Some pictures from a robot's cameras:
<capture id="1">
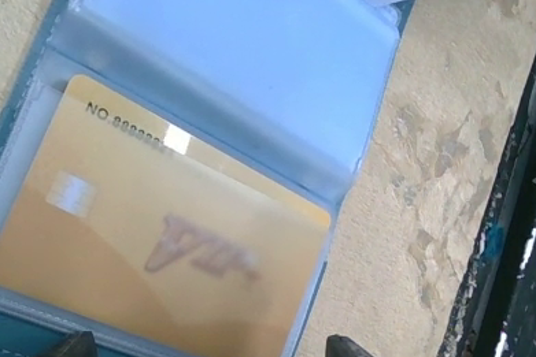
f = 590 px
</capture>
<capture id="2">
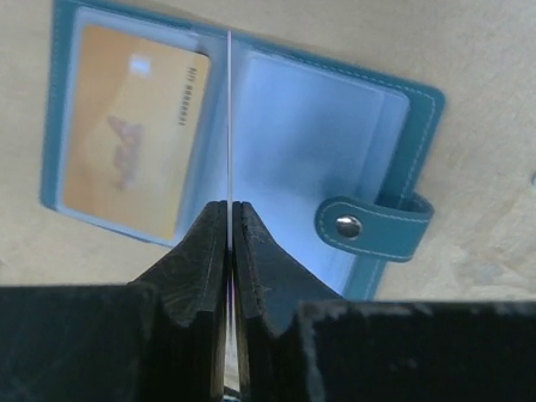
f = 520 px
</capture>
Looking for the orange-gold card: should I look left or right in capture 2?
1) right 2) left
2
